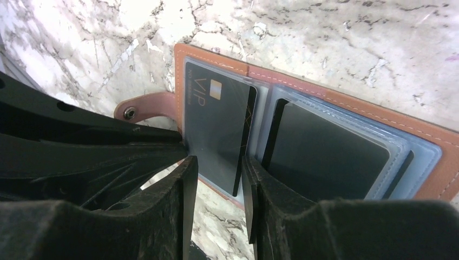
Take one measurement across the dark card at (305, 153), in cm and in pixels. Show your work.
True size ≈ 5.3 cm
Edges: (269, 136), (372, 185)
Apparent size = √((372 - 269)² + (185 - 136)²) = 114 px
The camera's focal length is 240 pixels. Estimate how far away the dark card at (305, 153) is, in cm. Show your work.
Distance = focal length · true size / apparent size = 240 · 5.3 / 114 = 11.2 cm
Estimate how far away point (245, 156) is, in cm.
14.3
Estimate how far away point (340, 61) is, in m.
0.103
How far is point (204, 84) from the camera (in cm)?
15.0
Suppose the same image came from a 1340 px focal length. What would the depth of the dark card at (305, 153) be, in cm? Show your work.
Distance = focal length · true size / apparent size = 1340 · 5.3 / 114 = 62.3 cm
